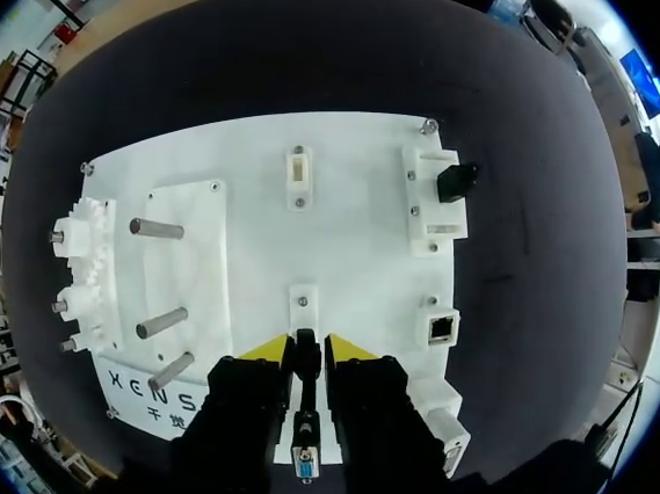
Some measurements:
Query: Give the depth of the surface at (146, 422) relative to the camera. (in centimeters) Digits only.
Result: 12.6
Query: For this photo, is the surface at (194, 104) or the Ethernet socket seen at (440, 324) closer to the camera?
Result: Ethernet socket seen at (440, 324)
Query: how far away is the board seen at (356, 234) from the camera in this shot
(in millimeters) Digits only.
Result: 139
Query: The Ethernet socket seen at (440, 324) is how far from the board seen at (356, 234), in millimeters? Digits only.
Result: 70
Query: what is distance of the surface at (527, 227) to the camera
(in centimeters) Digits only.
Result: 15.5
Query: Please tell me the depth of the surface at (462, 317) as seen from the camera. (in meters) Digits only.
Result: 0.151
